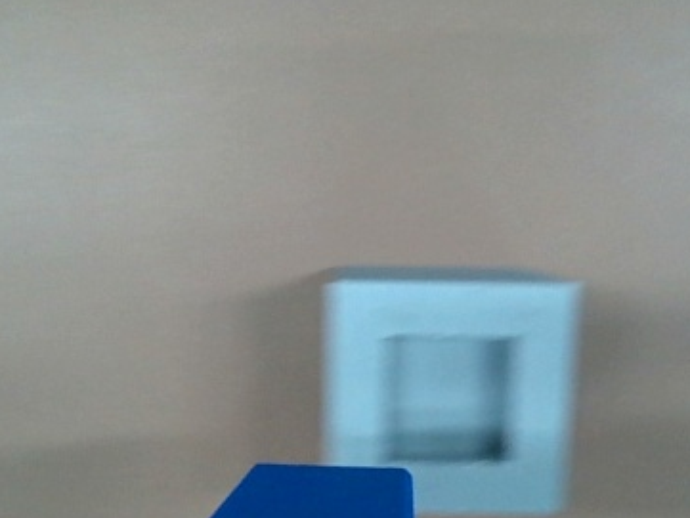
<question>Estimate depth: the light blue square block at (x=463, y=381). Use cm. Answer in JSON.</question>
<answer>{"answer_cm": 28.7}</answer>
